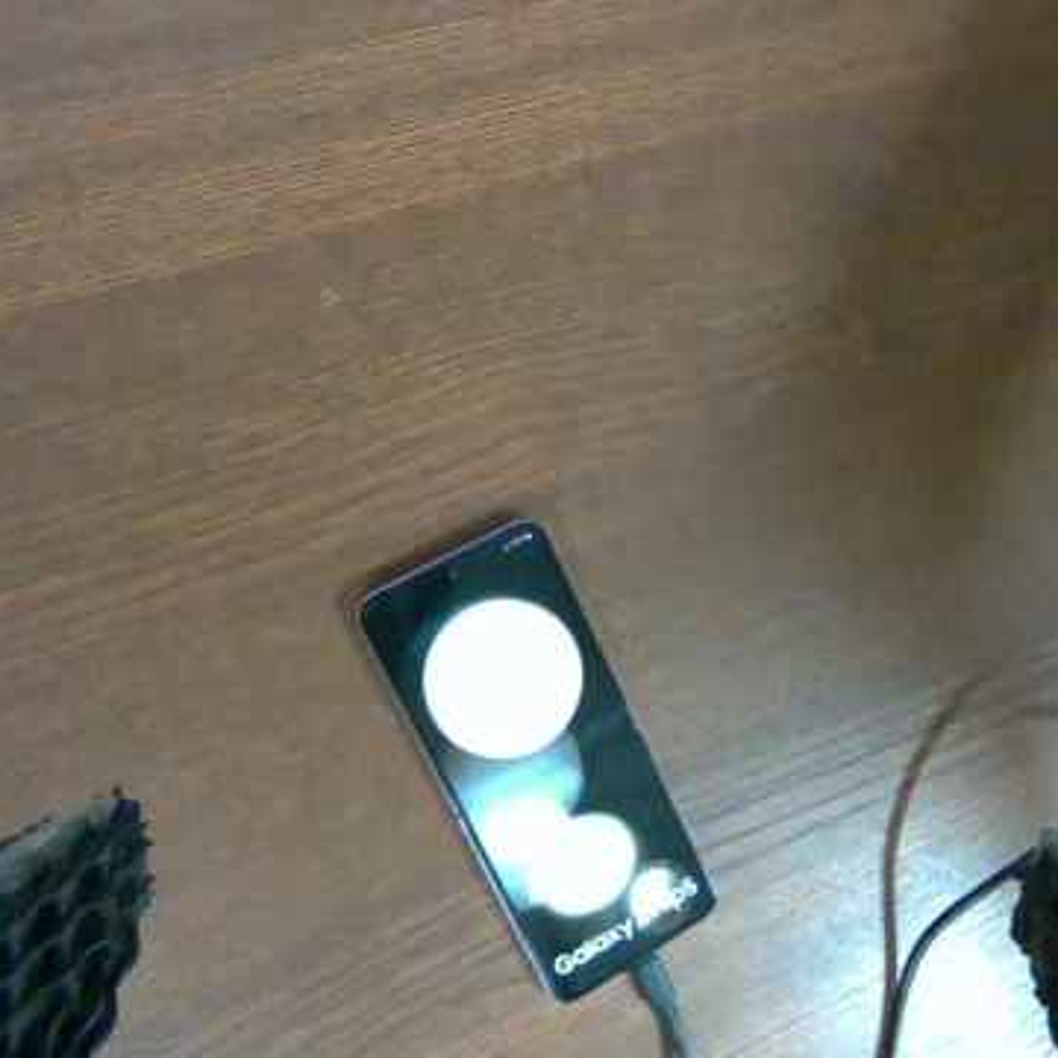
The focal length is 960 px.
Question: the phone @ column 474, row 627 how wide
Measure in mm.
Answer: 70 mm.

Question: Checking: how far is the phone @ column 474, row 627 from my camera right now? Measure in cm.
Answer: 33.2 cm.

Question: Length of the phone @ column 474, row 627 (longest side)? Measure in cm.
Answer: 16.2 cm.

